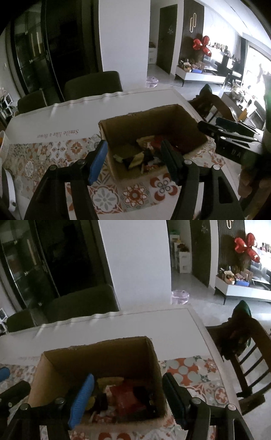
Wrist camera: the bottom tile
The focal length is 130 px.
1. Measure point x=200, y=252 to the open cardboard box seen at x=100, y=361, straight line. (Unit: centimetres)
307.2 centimetres
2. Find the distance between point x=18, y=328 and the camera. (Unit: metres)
0.652 metres
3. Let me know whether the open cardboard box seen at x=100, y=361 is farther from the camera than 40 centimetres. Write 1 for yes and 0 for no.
0
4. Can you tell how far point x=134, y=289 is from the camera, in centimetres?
131.9 centimetres
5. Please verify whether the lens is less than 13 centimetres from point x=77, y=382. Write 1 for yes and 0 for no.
0
